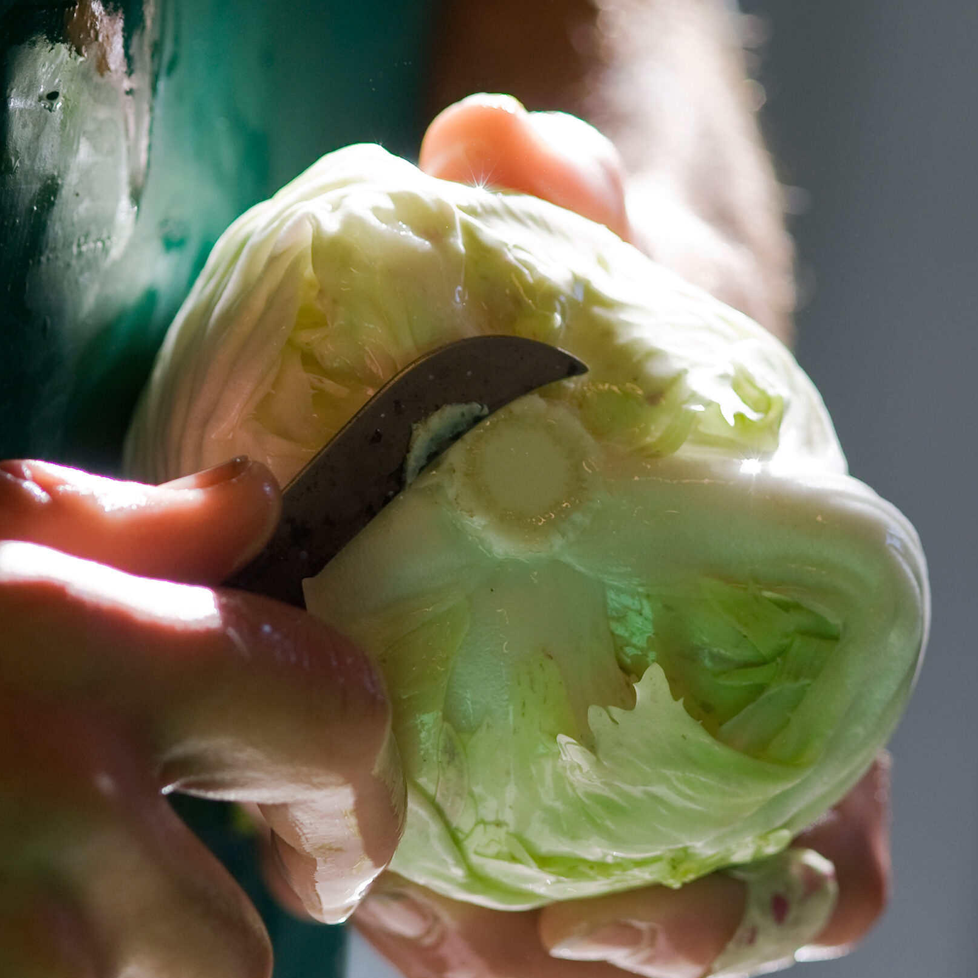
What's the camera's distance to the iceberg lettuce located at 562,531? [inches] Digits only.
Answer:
12.4
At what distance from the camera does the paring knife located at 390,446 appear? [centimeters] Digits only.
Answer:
30.3
